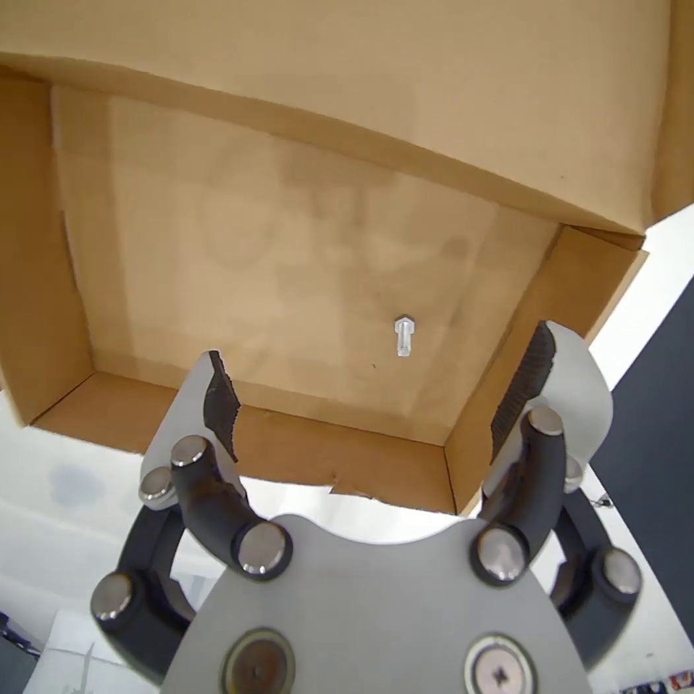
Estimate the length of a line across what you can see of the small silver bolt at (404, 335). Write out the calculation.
Actual span ≈ 2.8 cm
Edge pixels: (404, 315), (404, 357)
Span in pixels = 357 - 315 = 42 px
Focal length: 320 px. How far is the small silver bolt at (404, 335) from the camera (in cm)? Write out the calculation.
Distance = focal length · actual span / span in pixels = 320 · 2.8 / 42 = 21.3 cm
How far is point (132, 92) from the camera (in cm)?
14.3
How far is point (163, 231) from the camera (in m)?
0.196
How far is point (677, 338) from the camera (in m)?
0.765
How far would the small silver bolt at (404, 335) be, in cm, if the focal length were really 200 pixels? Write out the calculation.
Distance = focal length · actual span / span in pixels = 200 · 2.8 / 42 = 13.3 cm
